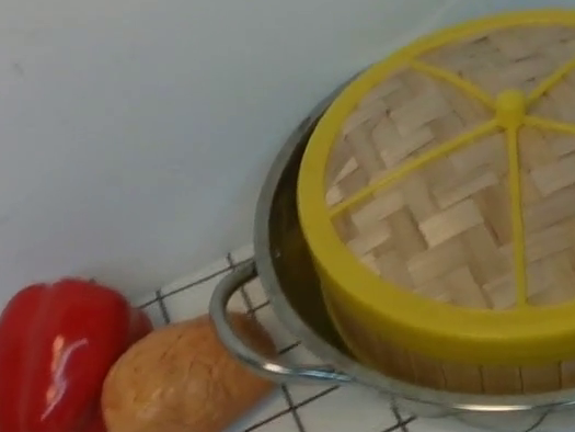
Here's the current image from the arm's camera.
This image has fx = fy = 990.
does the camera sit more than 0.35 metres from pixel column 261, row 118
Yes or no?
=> Yes
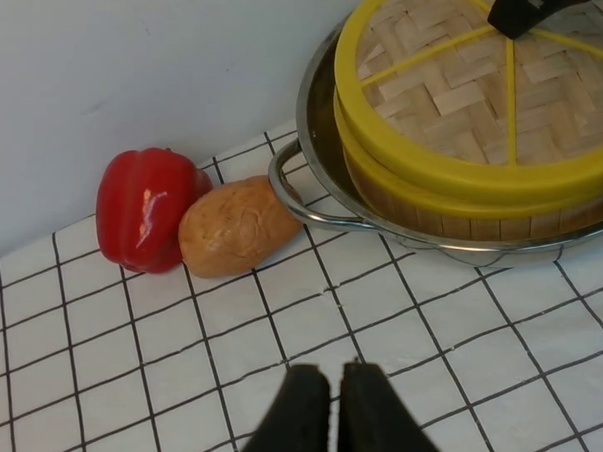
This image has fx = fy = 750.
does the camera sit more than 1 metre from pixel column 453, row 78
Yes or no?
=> No
